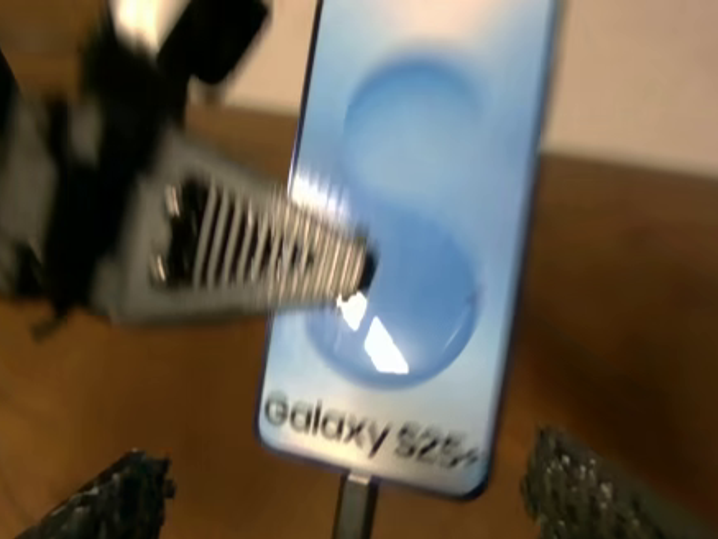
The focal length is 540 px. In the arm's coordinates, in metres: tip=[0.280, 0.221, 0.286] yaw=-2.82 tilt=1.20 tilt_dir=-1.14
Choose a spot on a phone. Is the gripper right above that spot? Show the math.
Phone: pixel (416, 150)
Spot straight below the gripper: below the picture
Gap right in the picture ≈ 0.027 m
Gap up in the picture ≈ 0.086 m
Picture right, in the arm's axes = (cos(yaw), sin(yaw)) = (cos(-2.82), sin(-2.82)) = (-0.949, -0.316)
Picture up, in the arm's axes = (-sin(yaw), cos(yaw)) = (0.316, -0.949)
Move = gap right * picture right + gap up * picture up = 0.027 * (-0.949, -0.316) + 0.086 * (0.316, -0.949) = (0.002, -0.090) m
New position = tip + move = (0.280, 0.221) + (0.002, -0.090) = (0.282, 0.131) m
Distance to move = sqrt(0.002^2 + (-0.090)^2) = 0.090 m
Lined up (within 0.02 m)? 0.090 >= 0.02, so no
